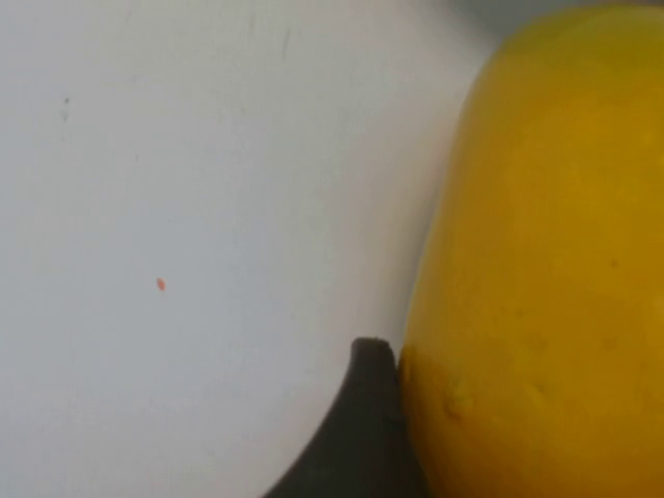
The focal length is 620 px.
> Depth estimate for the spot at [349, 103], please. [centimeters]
about 14.6 centimeters
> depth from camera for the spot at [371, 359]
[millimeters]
about 101 millimeters
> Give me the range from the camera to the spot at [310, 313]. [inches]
about 6.0 inches
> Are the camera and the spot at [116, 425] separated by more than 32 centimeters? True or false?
false
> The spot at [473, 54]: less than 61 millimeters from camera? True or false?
false
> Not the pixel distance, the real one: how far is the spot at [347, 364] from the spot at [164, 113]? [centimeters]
about 8.0 centimeters
